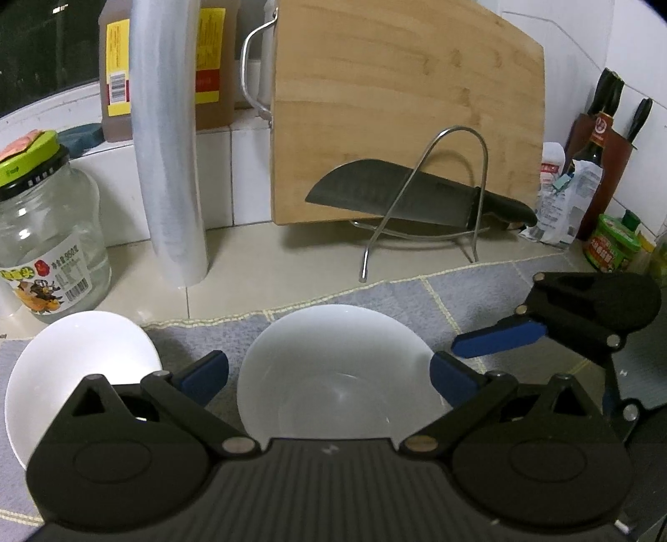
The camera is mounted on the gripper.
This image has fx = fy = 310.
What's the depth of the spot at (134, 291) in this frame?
234 millimetres
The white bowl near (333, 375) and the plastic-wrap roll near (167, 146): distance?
183 millimetres
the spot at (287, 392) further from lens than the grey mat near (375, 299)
nope
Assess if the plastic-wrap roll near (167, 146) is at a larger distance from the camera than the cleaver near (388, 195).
nope
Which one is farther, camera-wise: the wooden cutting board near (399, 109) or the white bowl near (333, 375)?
the wooden cutting board
